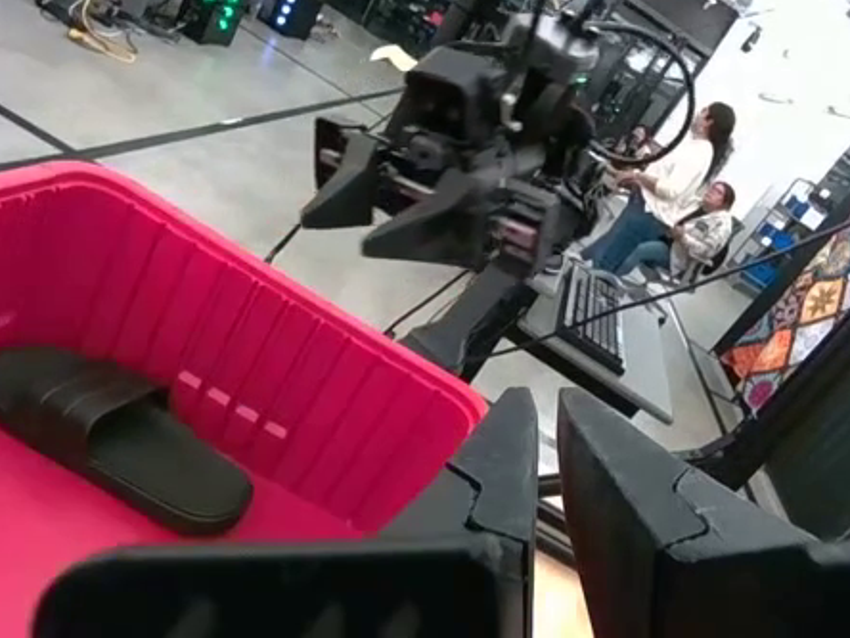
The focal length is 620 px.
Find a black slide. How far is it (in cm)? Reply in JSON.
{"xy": [83, 409], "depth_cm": 50.0}
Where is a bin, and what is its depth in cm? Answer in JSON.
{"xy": [31, 255], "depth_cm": 51.2}
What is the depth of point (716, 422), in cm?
386.9
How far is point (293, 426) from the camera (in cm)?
58.6
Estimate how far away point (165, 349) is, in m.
0.566
